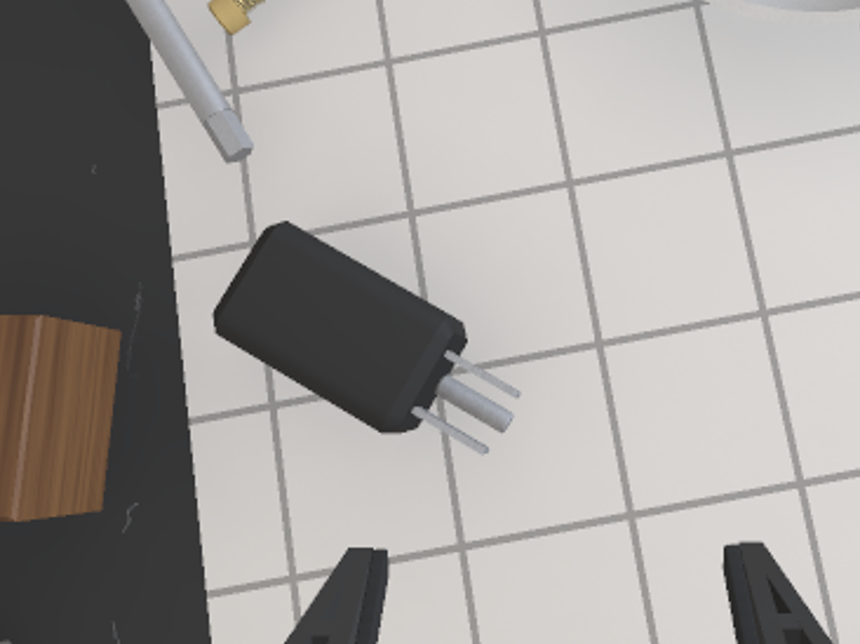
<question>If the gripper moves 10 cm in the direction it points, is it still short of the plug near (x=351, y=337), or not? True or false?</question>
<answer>false</answer>
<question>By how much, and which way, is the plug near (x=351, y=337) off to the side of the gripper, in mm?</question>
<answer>left by 41 mm</answer>
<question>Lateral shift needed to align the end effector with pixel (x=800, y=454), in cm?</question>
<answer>right by 5.2 cm</answer>
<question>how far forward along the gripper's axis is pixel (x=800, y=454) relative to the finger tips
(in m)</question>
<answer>0.080 m</answer>
